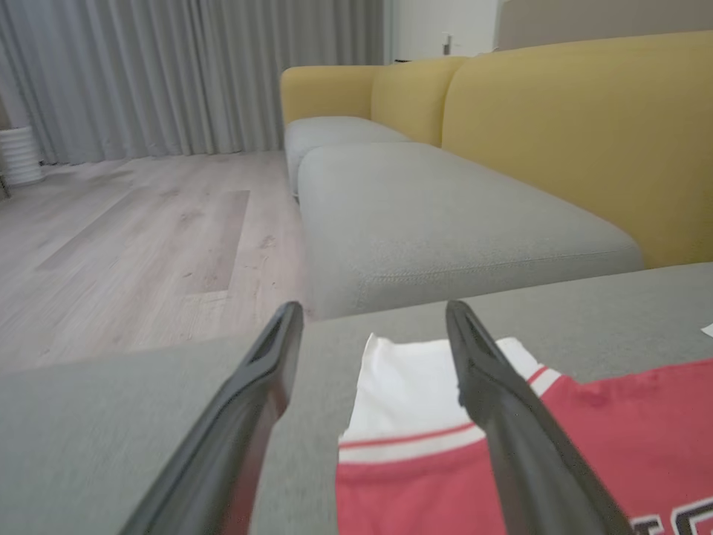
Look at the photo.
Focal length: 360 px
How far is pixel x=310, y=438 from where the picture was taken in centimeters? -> Looks like 23.0 centimeters.
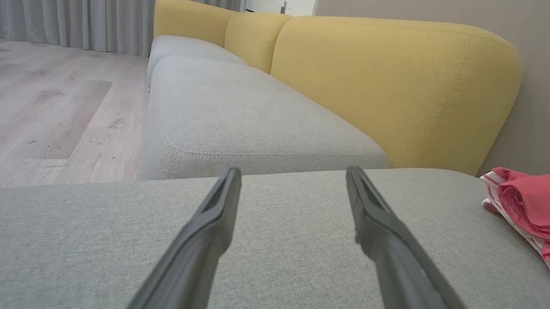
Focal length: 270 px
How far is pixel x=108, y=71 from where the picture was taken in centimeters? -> Looks like 218.8 centimeters.
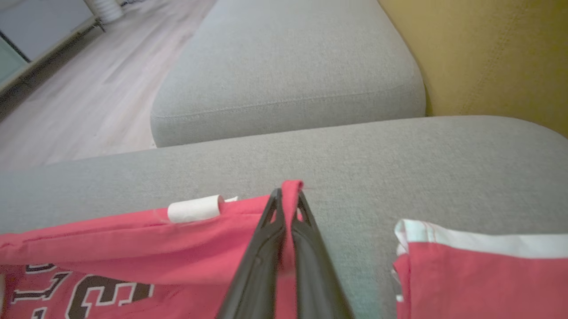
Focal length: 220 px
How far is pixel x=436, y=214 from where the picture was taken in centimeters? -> Looks like 18.2 centimeters.
